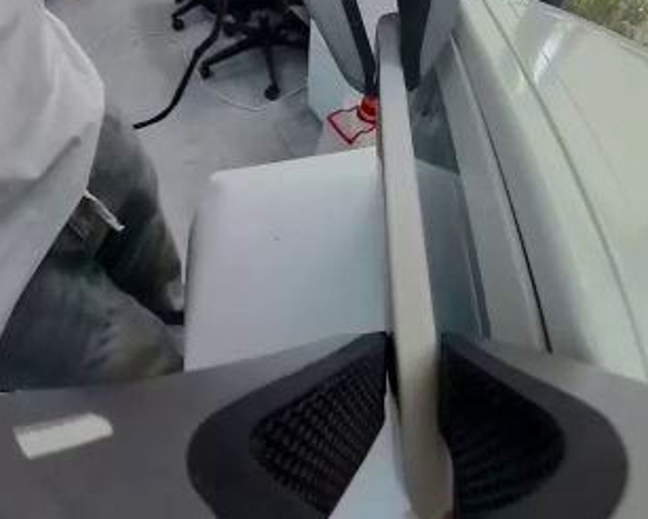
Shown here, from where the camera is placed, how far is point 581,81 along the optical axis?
112 mm

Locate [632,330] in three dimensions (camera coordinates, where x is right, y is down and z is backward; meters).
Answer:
(0.089, 0.027, -0.070)

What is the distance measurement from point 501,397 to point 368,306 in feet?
0.896

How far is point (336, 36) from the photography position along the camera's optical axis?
138 mm

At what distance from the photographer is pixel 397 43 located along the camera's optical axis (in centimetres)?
15.1

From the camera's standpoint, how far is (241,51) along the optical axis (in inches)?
53.53

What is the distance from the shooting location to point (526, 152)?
104 mm

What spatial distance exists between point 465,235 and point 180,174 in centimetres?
127.6

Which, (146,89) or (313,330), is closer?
(313,330)

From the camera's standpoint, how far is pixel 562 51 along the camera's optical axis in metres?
0.123

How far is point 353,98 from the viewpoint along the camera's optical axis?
0.960 m

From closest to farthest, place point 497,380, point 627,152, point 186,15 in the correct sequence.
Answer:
point 497,380 < point 627,152 < point 186,15

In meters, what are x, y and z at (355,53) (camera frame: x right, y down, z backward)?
(0.012, -0.105, -0.143)

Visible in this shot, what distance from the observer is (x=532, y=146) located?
10.3 centimetres

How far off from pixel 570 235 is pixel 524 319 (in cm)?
3.6

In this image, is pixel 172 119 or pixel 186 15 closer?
pixel 172 119

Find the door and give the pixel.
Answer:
(442, 205)

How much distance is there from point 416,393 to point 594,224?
0.295 ft
